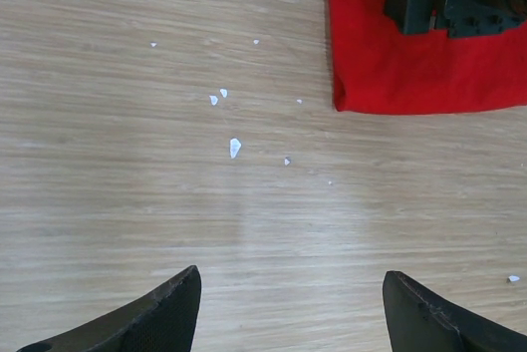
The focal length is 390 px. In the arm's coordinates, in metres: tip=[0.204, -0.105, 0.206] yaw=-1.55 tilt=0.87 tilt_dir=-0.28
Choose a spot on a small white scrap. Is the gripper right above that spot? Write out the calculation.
Small white scrap: at (235, 145)
Where the gripper would land: (222, 238)
Error right in the picture ≈ 0.012 m
Error up in the picture ≈ 0.078 m
Picture right, in the arm's axes = (cos(yaw), sin(yaw)) = (cos(-1.55), sin(-1.55)) = (0.021, -1.000)
Picture up, in the arm's axes = (-sin(yaw), cos(yaw)) = (1.000, 0.021)
Move = error right × picture right + error up × picture up = 0.012 × (0.021, -1.000) + 0.078 × (1.000, 0.021) = (0.078, -0.010) m
Goal = tip + move = (0.204, -0.105) + (0.078, -0.010) = (0.282, -0.115) m
Length of the move = √(0.078² + (-0.010)²) = 0.079 m
Lined up (within 0.02 m)? 0.079 ≥ 0.02, so no
